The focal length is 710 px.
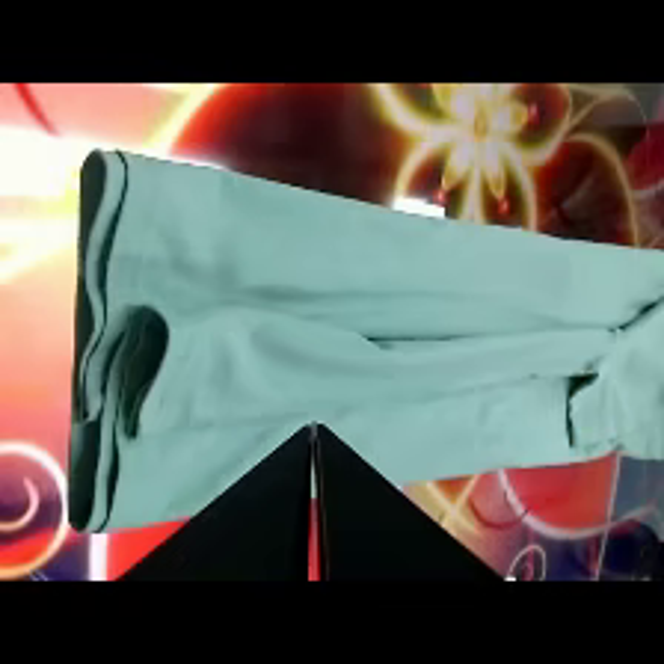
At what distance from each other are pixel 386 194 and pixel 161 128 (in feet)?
0.51

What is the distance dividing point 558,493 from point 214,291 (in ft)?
1.35

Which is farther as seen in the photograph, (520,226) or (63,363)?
(520,226)

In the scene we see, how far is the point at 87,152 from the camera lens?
1.017 ft

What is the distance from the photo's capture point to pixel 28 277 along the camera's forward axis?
299 millimetres

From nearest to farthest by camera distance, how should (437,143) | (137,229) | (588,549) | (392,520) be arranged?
1. (392,520)
2. (137,229)
3. (437,143)
4. (588,549)

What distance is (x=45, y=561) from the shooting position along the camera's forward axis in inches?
5.13

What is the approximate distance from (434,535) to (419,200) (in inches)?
14.10

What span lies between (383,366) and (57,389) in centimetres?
17.6

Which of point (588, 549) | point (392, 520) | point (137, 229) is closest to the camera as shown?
point (392, 520)

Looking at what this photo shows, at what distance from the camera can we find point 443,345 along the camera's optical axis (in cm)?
43.2

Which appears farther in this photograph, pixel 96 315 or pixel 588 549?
pixel 588 549

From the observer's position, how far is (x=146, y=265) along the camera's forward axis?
0.985ft

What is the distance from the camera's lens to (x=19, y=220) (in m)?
0.29

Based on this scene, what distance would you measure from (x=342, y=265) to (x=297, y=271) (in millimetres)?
30

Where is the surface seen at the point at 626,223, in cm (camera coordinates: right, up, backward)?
(28.0, 10.6, -62.8)

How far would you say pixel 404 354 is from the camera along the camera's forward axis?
1.345 feet

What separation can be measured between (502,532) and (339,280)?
299 millimetres

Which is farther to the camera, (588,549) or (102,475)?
(588,549)

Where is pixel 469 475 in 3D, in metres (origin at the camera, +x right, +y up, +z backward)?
(0.117, -0.097, -0.519)

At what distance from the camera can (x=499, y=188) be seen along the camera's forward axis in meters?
0.50

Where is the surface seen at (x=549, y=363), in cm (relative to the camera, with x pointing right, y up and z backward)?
(17.6, -1.4, -52.1)

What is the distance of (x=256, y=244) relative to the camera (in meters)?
0.33
